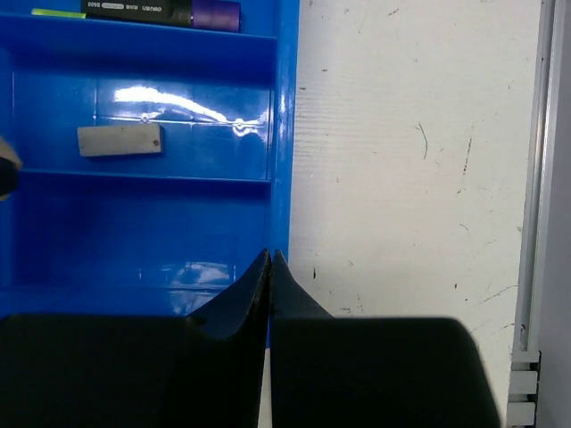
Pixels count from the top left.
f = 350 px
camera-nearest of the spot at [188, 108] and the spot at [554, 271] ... the spot at [188, 108]
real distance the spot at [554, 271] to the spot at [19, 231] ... 43.2 cm
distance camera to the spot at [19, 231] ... 24.3 cm
